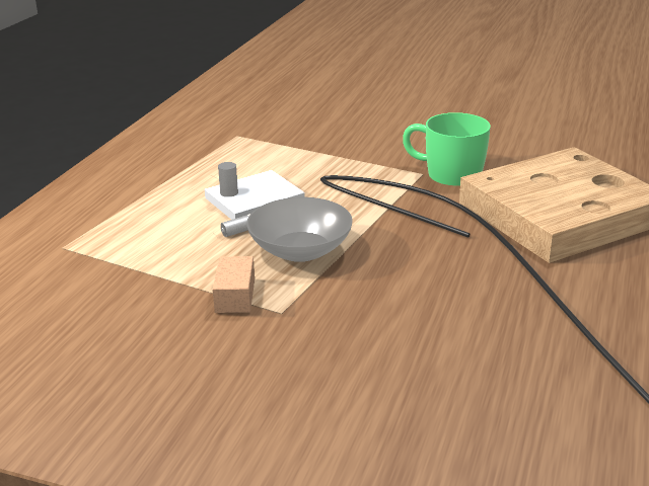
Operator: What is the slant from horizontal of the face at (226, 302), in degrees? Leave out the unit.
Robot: 90
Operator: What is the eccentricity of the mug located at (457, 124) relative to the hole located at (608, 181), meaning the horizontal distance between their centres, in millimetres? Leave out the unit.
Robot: 205
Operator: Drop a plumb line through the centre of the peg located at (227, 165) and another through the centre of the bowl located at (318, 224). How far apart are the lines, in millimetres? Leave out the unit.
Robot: 159
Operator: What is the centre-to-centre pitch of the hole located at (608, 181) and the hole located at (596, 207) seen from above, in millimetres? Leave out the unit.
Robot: 77
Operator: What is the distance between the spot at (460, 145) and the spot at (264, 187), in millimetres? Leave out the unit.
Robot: 263
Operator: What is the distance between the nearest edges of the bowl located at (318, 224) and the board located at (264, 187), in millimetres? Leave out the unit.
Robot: 49
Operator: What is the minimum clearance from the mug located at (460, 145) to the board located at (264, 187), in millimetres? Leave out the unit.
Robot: 173
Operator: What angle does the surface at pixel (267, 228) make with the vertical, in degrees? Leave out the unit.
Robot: 45
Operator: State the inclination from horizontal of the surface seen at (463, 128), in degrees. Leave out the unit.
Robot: 87
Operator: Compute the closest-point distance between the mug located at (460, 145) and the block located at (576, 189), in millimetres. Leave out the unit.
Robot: 33
